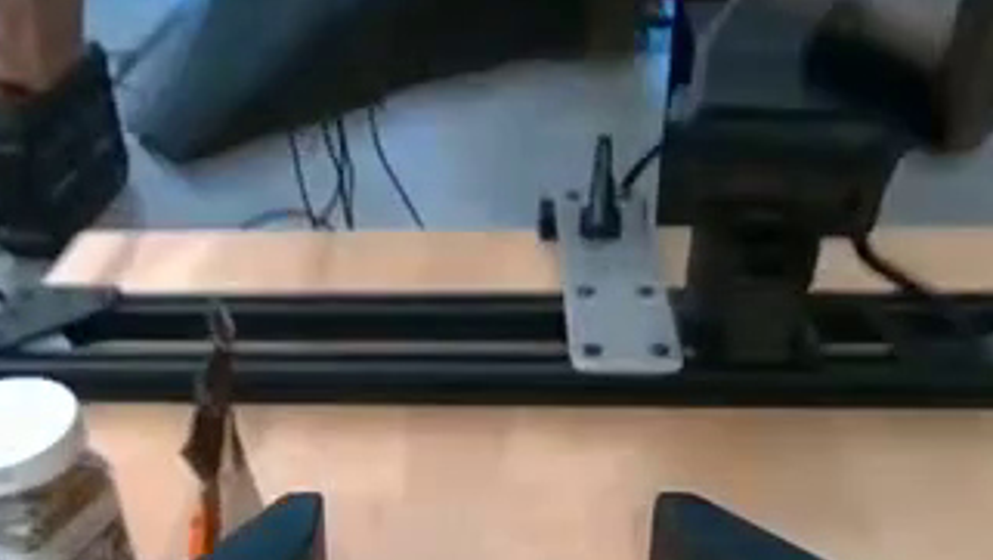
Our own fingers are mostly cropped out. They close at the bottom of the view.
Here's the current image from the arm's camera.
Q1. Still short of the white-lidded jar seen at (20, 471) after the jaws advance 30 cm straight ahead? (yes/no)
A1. No.

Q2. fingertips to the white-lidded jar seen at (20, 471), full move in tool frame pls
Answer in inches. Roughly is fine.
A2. The gripper should go 5 in to the left, 3 in down and 7 in forward.

